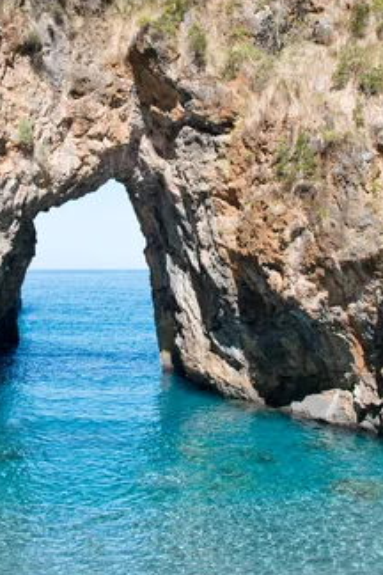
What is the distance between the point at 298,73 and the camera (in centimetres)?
1848

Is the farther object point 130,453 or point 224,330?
point 224,330

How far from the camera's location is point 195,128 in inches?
795

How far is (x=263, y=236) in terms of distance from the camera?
18626 millimetres

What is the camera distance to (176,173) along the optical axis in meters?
21.1

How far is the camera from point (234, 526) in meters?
11.9

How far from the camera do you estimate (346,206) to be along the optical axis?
16.9m

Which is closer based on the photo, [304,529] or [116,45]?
[304,529]

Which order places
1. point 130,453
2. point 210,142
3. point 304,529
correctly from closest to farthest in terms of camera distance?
point 304,529 < point 130,453 < point 210,142

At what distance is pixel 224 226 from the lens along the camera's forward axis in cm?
1992

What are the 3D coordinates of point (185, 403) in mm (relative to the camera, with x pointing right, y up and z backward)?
(-209, -3393, -21281)

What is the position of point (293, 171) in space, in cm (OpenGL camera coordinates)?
(259, 298, -1790)

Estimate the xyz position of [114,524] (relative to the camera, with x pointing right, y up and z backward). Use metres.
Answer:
(-1.27, -3.82, -11.84)

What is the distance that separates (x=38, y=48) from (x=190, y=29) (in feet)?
14.8

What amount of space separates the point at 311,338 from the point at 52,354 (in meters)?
15.4

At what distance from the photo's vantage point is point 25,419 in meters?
18.9

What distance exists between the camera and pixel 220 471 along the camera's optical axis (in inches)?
585

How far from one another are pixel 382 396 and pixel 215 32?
36.2 feet

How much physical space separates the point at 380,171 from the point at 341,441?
21.1 ft

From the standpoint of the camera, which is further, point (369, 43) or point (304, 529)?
point (369, 43)

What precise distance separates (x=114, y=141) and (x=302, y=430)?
1009 centimetres

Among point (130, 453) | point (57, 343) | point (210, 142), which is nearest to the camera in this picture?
point (130, 453)

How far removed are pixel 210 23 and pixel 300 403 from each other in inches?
438
